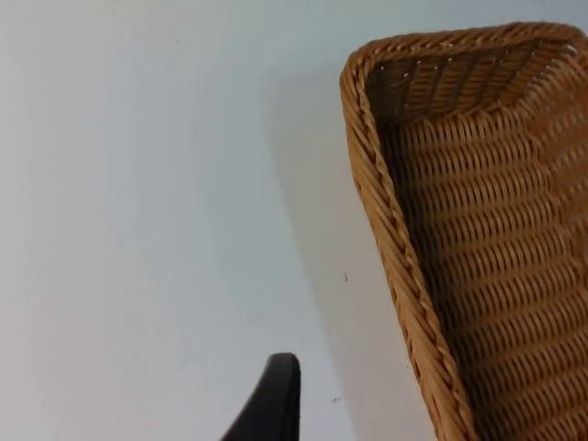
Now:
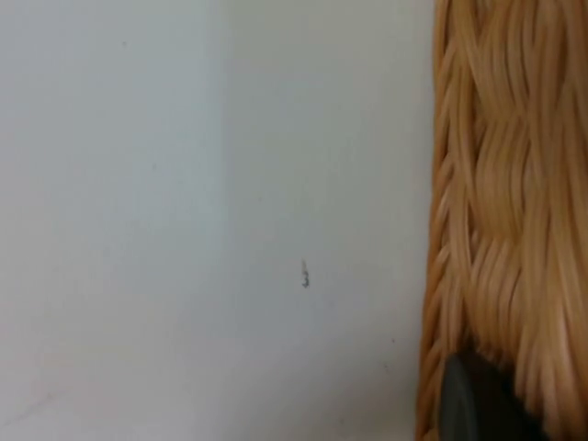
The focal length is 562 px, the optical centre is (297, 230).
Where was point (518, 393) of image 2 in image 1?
on the gripper
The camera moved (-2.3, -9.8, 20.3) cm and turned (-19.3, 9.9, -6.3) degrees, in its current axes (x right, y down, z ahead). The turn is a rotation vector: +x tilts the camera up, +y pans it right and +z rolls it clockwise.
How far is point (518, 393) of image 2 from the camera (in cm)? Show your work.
Match in image 1: it moves with the camera, so can't triangulate
Depth by eye: about 9.8 cm
